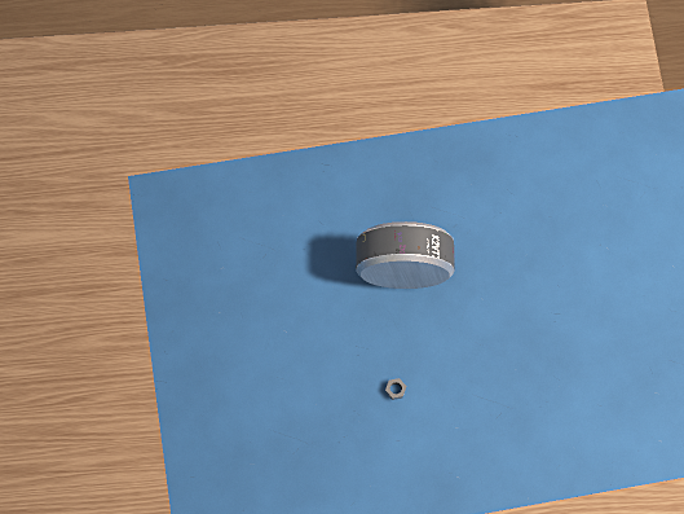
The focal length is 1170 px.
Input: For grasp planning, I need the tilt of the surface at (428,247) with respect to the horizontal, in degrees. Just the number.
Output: 24
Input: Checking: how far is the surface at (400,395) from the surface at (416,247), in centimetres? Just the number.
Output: 13.3
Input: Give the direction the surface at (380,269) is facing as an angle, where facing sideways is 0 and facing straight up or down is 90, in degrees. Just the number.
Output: 0
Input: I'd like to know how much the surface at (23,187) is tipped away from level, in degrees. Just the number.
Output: 0
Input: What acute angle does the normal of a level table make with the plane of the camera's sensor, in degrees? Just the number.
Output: 71
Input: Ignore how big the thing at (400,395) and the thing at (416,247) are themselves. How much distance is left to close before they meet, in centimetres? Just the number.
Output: 8.3
